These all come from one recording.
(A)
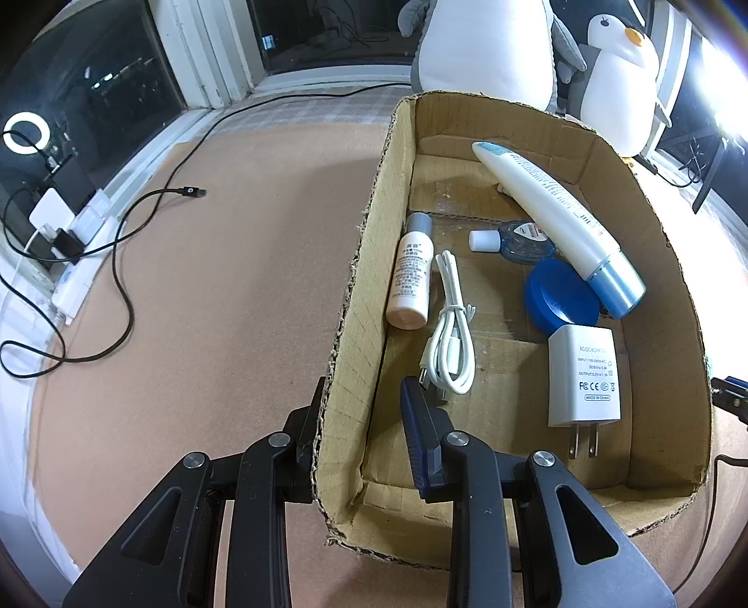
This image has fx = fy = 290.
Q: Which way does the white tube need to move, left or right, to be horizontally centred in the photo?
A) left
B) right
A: A
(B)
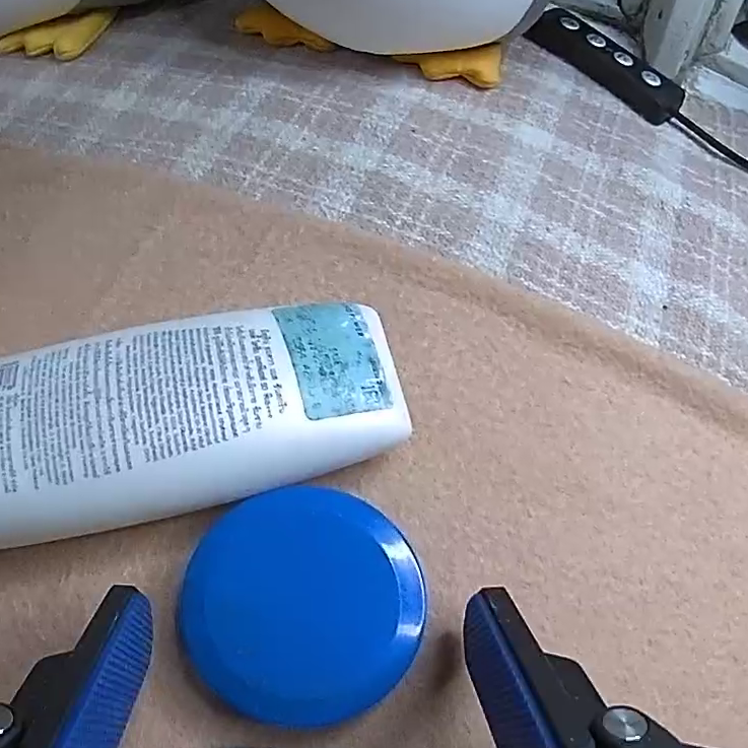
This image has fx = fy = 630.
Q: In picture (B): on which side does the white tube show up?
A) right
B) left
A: B
